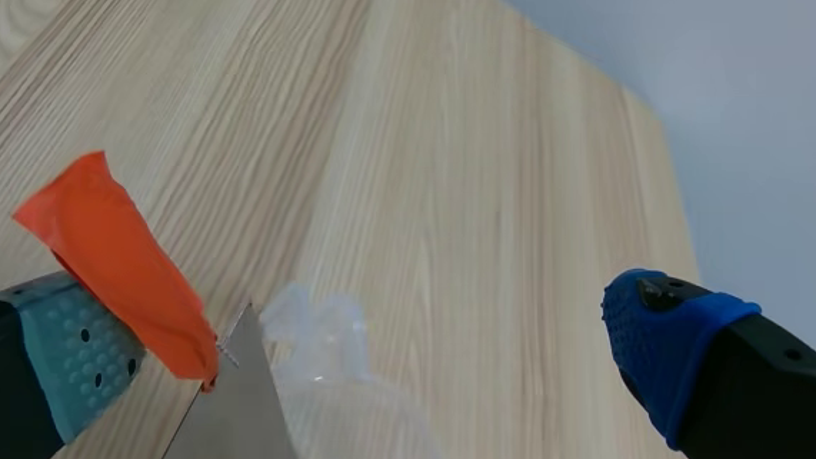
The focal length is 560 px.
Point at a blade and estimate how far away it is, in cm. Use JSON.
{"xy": [229, 458], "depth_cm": 15.3}
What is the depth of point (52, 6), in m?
0.305
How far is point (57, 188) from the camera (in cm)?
8.2
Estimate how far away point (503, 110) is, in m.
0.505
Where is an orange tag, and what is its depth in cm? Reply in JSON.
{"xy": [83, 215], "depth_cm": 8.5}
